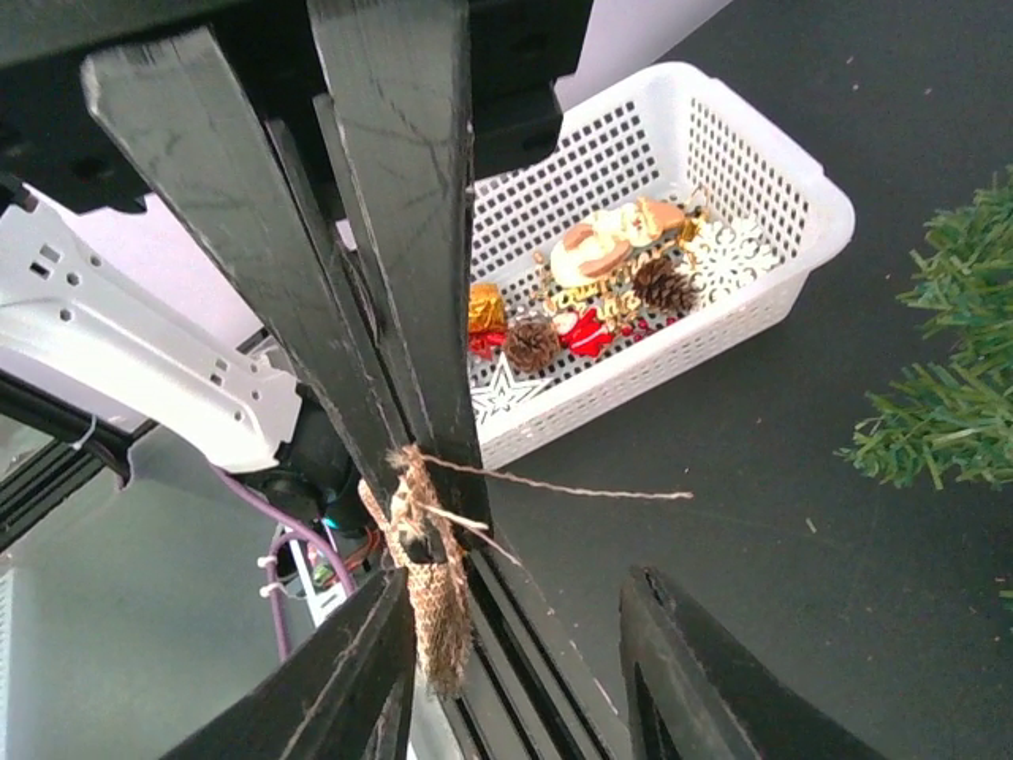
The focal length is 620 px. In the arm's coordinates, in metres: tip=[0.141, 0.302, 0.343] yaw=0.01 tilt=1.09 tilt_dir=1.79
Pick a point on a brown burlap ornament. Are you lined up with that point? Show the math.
Brown burlap ornament: pixel (437, 586)
Going straight down, the gripper lands at: (738, 745)
Offset right in the image ≈ -0.009 m
Offset up in the image ≈ 0.000 m
Image right, in the arm's axes = (cos(yaw), sin(yaw)) = (cos(0.01), sin(0.01)) = (1.000, 0.010)
Image up, in the arm's axes = (-sin(yaw), cos(yaw)) = (-0.010, 1.000)
Move = offset right × image right + offset up × image up = -0.009 × (1.000, 0.010) + 0.000 × (-0.010, 1.000) = (-0.009, 0.000) m
Target = tip + move = (0.141, 0.302) + (-0.009, 0.000) = (0.132, 0.302) m
Distance to move = √((-0.009)² + 0.000²) = 0.009 m
Lined up (within 0.02 m)? 0.009 < 0.02, so yes
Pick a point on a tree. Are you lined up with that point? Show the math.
Tree: pixel (961, 426)
Going straight down, the gripper lands at: (738, 745)
Offset right in the image ≈ 0.107 m
Offset up in the image ≈ 0.077 m
Image right, in the arm's axes = (cos(yaw), sin(yaw)) = (cos(0.01), sin(0.01)) = (1.000, 0.010)
Image up, in the arm's axes = (-sin(yaw), cos(yaw)) = (-0.010, 1.000)
Move = offset right × image right + offset up × image up = 0.107 × (1.000, 0.010) + 0.077 × (-0.010, 1.000) = (0.106, 0.078) m
Target = tip + move = (0.141, 0.302) + (0.106, 0.078) = (0.247, 0.380) m
Distance to move = √(0.106² + 0.078²) = 0.132 m
Lined up (within 0.02 m)? 0.132 ≥ 0.02, so no
